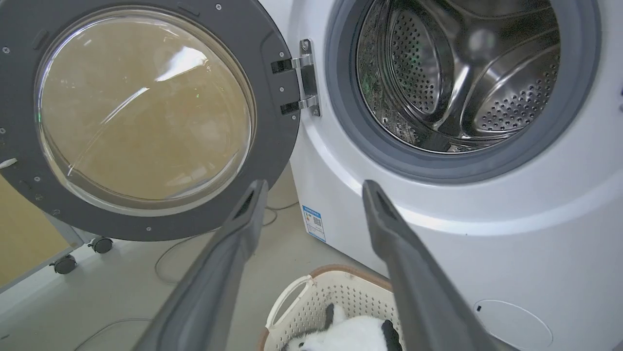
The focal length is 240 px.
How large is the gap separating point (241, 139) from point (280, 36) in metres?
0.183

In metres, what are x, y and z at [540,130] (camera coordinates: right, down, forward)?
(0.260, -0.049, 0.258)

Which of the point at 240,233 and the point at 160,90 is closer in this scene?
the point at 240,233

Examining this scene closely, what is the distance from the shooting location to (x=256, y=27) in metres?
0.362

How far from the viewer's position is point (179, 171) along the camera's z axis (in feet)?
1.284

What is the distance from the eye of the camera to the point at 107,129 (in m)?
0.330

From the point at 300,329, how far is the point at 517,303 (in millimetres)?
369

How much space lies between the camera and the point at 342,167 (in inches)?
20.00

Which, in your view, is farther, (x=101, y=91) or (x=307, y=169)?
(x=307, y=169)

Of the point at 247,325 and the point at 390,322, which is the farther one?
the point at 247,325

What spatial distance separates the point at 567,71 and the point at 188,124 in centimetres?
47.1

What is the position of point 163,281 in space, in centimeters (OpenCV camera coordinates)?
(-43.4, 31.7, 68.7)

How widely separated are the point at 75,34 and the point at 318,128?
392mm

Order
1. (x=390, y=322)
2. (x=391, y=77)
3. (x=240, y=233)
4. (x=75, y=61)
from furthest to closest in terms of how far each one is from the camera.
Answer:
(x=391, y=77) > (x=390, y=322) > (x=75, y=61) > (x=240, y=233)

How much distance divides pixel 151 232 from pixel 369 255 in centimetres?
45.8

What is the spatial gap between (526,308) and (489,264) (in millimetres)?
88

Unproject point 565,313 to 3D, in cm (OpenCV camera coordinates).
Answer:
(36.0, 19.7, 31.2)

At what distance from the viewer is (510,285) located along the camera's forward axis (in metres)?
0.352

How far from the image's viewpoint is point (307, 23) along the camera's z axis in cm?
40.3

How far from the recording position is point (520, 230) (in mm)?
308

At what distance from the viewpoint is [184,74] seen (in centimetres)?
34.2

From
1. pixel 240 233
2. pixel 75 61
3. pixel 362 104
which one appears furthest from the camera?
pixel 362 104

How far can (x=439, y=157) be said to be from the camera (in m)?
0.383
